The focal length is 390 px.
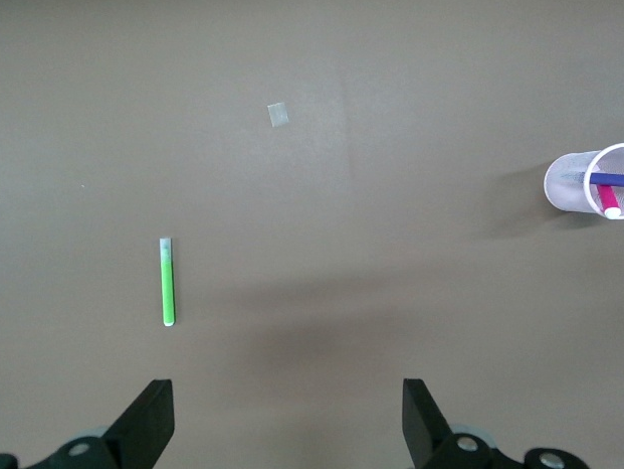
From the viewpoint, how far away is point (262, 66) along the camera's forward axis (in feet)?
1.761

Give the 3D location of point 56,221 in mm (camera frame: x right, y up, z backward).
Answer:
(-375, 18, -569)

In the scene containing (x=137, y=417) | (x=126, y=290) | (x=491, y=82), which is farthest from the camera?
(x=126, y=290)

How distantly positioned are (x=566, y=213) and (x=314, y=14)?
0.450 m

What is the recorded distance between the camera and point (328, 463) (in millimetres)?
606

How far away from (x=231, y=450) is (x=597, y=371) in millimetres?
575

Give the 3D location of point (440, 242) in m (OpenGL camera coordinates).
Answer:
(0.186, -0.011, -0.560)

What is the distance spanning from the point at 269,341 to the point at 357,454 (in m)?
0.229

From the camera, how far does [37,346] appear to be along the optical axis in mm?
594

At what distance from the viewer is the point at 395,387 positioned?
589 millimetres

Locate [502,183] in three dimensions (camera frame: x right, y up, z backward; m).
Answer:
(0.270, 0.072, -0.548)

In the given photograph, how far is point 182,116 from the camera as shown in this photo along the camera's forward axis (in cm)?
54.7

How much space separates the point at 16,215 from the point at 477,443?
67.5cm

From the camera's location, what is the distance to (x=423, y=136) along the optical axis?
543mm

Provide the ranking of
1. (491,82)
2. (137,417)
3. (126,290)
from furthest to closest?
1. (126,290)
2. (491,82)
3. (137,417)

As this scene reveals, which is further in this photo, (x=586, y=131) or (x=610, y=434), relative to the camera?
(x=610, y=434)

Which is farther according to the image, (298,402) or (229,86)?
(298,402)

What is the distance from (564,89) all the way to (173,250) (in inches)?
23.39

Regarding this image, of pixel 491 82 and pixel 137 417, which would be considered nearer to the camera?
pixel 137 417

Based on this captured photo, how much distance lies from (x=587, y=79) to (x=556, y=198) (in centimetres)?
16.7

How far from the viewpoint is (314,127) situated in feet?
1.788

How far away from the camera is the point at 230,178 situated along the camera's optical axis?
0.556 m

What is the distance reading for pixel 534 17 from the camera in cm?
52.1
